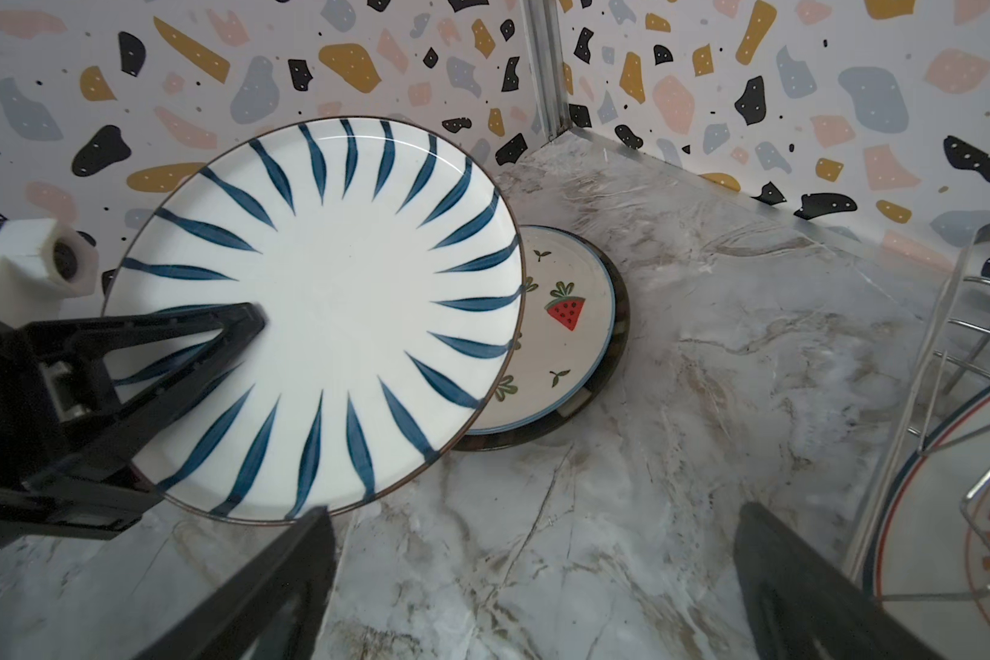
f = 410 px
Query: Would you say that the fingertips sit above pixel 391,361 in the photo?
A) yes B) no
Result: B)
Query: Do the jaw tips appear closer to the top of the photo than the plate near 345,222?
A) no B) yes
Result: A)
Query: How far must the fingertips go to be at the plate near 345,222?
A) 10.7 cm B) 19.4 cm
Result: B)
